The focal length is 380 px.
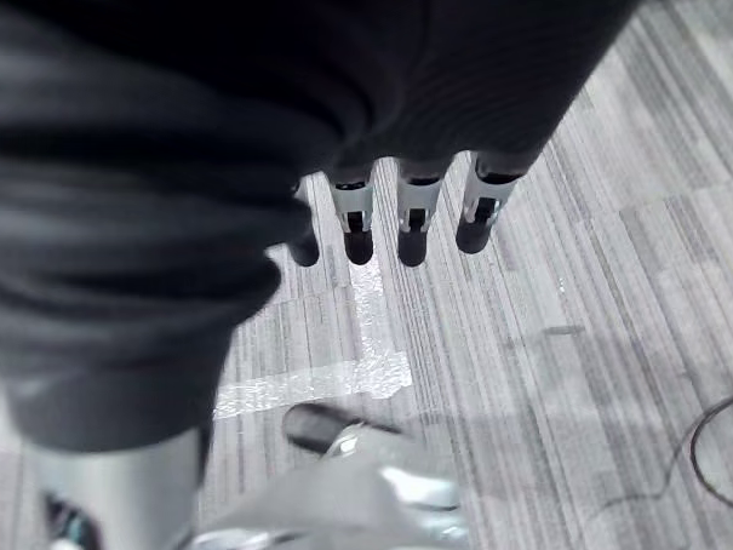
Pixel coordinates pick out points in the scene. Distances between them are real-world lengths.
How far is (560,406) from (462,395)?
13.4 centimetres

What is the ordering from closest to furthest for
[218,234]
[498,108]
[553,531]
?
[218,234], [498,108], [553,531]

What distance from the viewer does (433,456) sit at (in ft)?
1.872

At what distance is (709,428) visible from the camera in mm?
494

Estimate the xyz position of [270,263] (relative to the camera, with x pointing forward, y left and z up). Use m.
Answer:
(0.074, 0.019, 0.002)

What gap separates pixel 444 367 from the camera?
597mm

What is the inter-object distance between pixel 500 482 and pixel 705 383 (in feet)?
0.979

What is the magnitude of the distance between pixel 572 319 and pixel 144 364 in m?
0.611

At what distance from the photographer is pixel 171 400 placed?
68 millimetres

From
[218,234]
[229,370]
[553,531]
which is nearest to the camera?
[218,234]

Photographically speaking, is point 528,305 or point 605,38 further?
point 528,305

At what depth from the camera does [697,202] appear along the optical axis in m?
0.566

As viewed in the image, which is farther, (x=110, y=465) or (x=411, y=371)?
(x=411, y=371)

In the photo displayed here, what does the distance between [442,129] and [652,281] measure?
610 mm

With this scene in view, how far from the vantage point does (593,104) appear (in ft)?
2.124

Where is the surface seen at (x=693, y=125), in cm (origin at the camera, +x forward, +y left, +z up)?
(60.1, -49.9, 22.8)

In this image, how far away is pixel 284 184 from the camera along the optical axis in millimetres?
61

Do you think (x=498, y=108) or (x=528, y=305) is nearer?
(x=498, y=108)

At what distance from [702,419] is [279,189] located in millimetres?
659

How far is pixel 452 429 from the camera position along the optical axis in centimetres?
57.4

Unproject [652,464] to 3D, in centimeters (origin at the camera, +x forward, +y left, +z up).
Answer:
(50.4, -37.6, -25.0)

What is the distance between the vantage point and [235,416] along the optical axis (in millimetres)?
679

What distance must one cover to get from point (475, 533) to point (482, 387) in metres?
0.202
